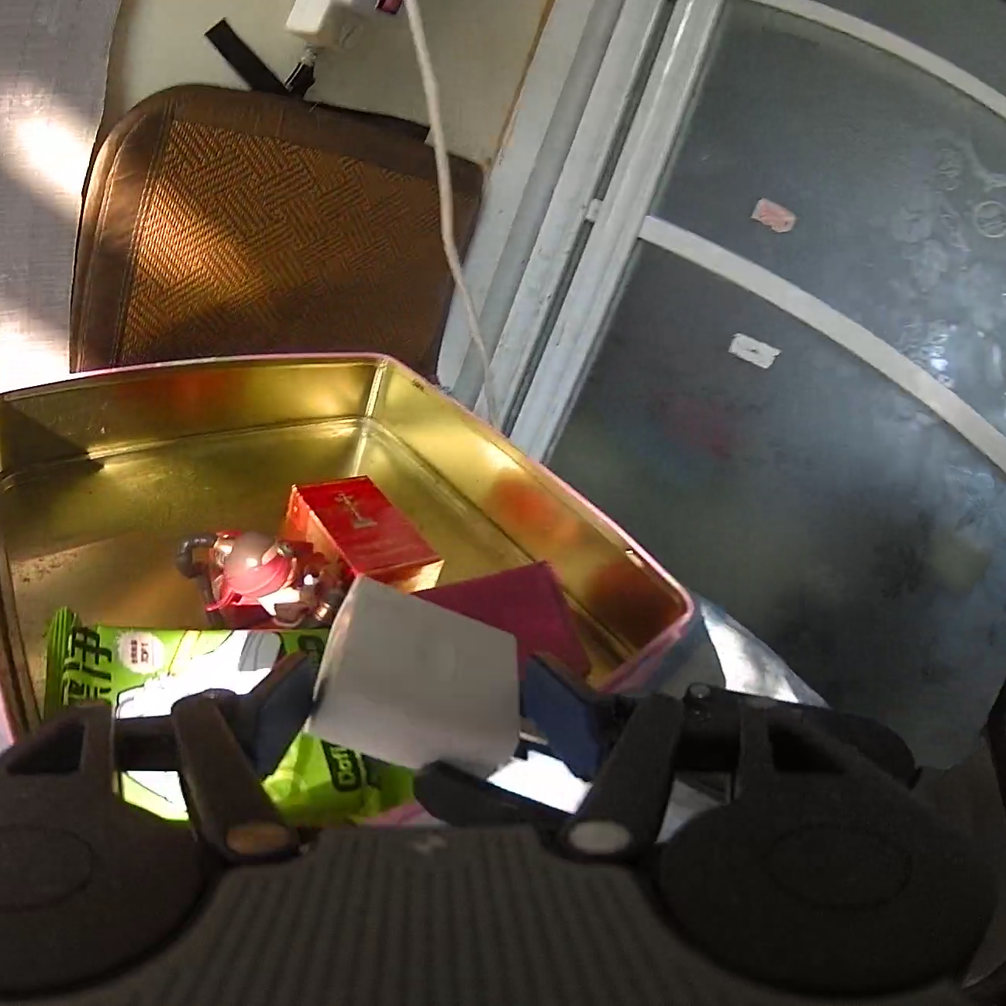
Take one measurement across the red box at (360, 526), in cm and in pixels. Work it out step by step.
Actual size ≈ 10.2 cm
Edge pixels: (292, 488), (439, 571)
Size in pixels = sqrt((439 - 292)^2 + (571 - 488)^2) = 169 px
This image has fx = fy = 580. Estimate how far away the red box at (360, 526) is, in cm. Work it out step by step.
Depth = focal length * actual size / size in pixels = 580 * 10.2 / 169 = 35.0 cm
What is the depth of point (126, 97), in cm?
23.0
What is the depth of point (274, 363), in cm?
39.3
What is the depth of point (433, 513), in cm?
41.5
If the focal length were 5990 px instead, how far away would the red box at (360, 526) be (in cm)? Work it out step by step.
Depth = focal length * actual size / size in pixels = 5990 * 10.2 / 169 = 361.5 cm
